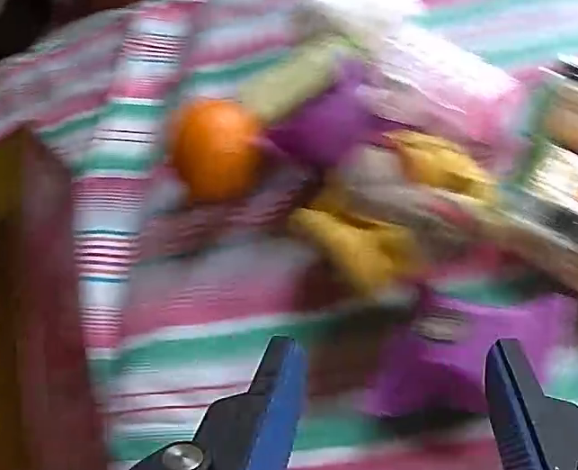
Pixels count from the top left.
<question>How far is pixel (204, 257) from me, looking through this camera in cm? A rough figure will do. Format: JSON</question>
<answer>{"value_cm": 28}</answer>
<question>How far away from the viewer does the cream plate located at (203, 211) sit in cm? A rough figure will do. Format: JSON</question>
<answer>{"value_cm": null}</answer>
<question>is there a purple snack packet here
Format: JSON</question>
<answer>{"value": true}</answer>
